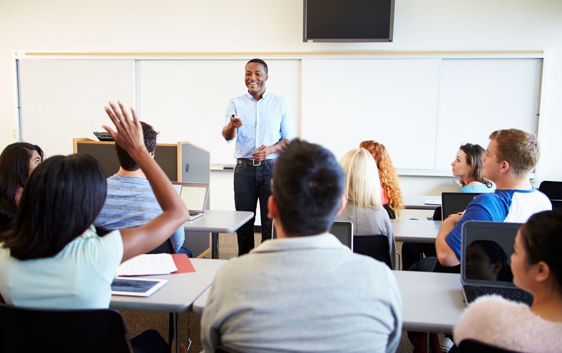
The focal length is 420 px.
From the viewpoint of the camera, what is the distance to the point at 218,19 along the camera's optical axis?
16.7 ft

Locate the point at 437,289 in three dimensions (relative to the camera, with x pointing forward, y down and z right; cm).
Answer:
(151, 40, 56)

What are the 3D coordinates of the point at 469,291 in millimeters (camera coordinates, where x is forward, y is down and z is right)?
(1393, 382, 624)

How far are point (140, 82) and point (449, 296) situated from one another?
4802 millimetres

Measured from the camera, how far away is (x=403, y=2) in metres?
4.78

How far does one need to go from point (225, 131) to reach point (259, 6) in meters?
2.33

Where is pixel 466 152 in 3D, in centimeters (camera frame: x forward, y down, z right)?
(302, -18, 134)

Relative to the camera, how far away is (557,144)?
4711 mm

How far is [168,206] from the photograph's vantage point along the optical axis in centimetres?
130

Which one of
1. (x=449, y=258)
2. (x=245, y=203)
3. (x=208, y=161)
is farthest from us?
(x=208, y=161)

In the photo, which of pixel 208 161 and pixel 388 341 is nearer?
pixel 388 341

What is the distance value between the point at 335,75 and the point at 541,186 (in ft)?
7.96

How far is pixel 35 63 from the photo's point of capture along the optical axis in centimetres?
539

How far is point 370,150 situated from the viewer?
2.91 metres

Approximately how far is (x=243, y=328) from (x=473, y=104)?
4.67 meters

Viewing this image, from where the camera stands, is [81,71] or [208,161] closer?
[208,161]

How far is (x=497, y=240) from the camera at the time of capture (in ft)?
4.61

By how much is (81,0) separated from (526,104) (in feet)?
18.0

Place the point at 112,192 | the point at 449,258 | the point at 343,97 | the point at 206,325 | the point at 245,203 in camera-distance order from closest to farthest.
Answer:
the point at 206,325 < the point at 449,258 < the point at 112,192 < the point at 245,203 < the point at 343,97

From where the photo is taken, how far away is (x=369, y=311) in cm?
88

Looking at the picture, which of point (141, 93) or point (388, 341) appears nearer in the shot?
point (388, 341)

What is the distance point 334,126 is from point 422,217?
1527mm

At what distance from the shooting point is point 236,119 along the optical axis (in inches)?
121
